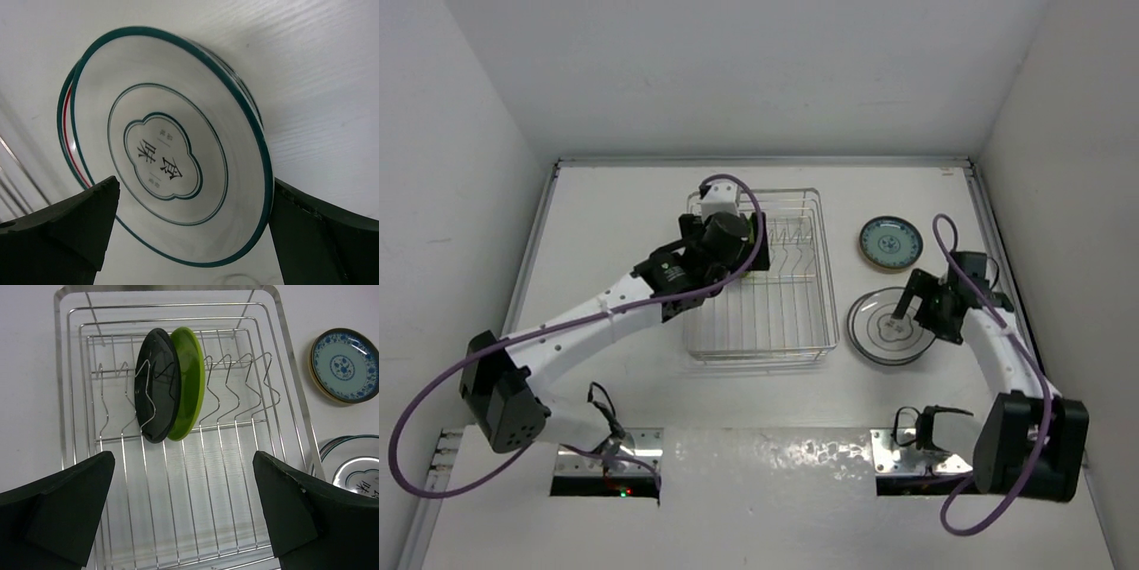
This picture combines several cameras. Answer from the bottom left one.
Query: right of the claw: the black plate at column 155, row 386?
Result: nope
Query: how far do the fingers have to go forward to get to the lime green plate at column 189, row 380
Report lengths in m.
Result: 0.127 metres
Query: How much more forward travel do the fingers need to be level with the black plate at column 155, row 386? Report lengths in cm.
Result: 14.0 centimetres
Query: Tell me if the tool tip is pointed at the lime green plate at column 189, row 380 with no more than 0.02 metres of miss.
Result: nope
